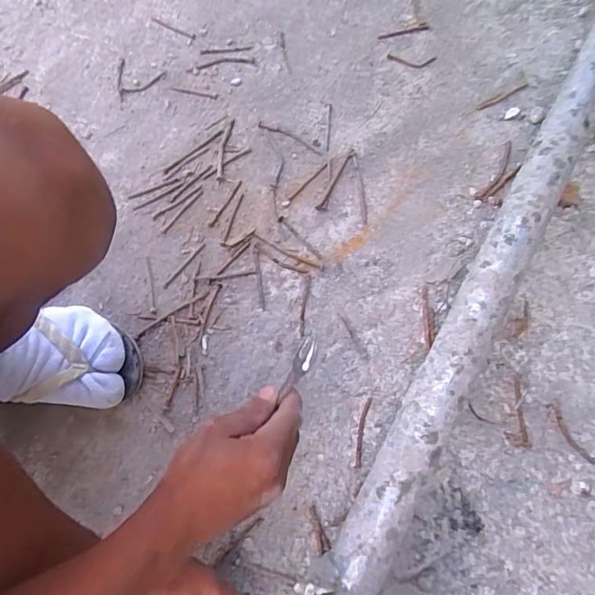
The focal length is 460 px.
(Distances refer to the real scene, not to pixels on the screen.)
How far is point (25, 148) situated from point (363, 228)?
421 millimetres

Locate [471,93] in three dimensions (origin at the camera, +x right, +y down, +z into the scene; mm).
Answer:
(243, -286, 623)

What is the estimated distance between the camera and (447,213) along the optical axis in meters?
0.573

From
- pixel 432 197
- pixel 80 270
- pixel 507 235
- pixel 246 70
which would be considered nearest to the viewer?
pixel 80 270

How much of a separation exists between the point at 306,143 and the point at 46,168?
17.59 inches

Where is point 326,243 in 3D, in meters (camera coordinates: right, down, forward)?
(0.036, -0.068, 0.568)

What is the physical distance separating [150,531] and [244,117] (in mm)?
509

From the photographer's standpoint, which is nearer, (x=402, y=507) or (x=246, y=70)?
(x=402, y=507)

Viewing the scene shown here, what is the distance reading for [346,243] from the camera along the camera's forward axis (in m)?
0.567

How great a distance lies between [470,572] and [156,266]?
47.4 cm

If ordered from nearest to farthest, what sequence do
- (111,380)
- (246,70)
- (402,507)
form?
(402,507) < (111,380) < (246,70)

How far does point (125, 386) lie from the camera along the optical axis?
0.520 meters

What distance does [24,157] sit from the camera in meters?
0.200

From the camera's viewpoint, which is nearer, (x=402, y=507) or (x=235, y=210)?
(x=402, y=507)

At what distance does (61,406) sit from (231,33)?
559 mm

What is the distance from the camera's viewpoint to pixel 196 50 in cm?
65.4

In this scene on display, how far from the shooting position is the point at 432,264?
21.87 inches

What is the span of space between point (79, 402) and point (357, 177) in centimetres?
42.3

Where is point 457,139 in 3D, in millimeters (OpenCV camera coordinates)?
(214, -213, 603)

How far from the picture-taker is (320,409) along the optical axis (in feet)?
1.710

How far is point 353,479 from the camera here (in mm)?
498

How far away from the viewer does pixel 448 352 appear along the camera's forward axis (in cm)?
42.4

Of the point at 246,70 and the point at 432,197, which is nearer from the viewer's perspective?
the point at 432,197
